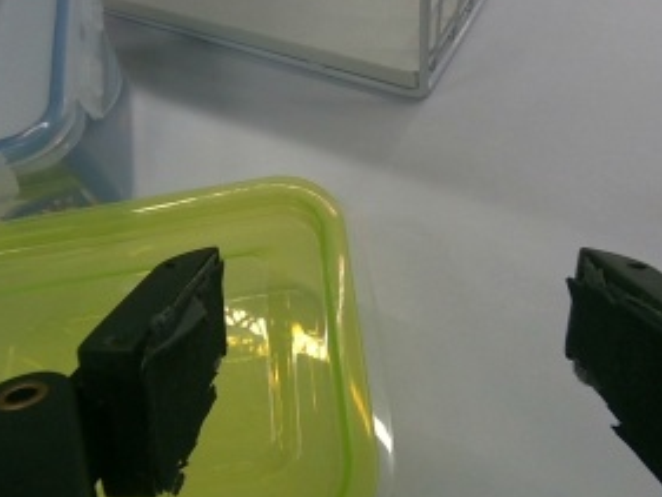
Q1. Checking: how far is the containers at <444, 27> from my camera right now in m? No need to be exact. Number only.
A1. 0.25

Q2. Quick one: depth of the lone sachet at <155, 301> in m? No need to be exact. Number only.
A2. can't see any lone sachet

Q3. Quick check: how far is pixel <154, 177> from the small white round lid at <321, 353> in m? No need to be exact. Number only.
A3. not in this picture

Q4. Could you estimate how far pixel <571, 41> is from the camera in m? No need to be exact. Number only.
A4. 0.25

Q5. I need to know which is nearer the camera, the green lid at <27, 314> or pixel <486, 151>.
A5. green lid at <27, 314>

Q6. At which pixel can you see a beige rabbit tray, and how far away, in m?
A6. not in view

